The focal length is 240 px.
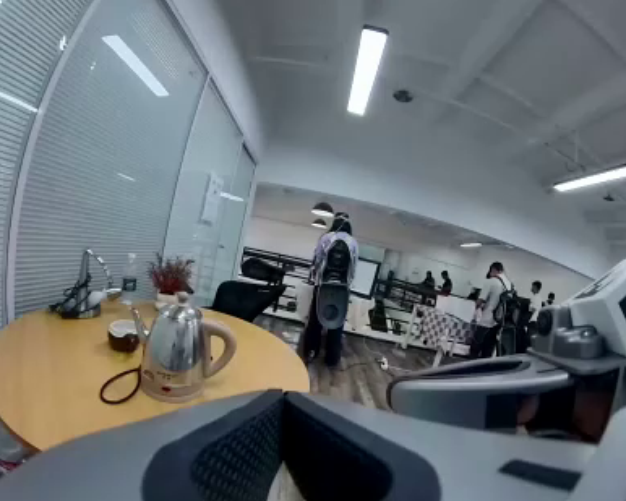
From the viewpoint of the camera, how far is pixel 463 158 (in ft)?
12.18

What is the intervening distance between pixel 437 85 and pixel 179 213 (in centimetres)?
326.8

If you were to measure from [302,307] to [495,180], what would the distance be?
3.86m

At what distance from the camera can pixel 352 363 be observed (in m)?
2.59

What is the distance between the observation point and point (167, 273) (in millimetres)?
922

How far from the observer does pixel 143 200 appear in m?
1.23

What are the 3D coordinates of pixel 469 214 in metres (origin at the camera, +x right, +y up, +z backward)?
(2.557, 0.616, -3.746)

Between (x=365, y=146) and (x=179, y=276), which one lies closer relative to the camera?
(x=179, y=276)

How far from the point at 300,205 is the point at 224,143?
2.09 metres

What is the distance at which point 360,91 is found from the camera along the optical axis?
2.36 meters

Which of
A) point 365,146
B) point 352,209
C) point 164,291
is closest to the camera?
point 164,291

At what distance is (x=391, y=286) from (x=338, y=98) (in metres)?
3.34

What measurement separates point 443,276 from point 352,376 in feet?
11.14

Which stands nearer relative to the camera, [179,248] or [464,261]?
[179,248]

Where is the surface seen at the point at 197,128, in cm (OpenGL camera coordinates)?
(-85.8, 95.3, -166.8)

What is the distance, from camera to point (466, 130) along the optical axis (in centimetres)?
355.4

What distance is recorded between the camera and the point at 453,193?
12.268 ft

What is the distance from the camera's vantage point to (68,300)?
62.3cm

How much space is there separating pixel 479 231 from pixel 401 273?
63.35 inches

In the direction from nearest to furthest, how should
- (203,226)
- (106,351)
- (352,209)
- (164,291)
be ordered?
(106,351) → (164,291) → (203,226) → (352,209)

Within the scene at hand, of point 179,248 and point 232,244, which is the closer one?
point 179,248

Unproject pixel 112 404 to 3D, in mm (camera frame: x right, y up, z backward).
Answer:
(-389, -299, -330)

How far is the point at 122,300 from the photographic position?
877 mm
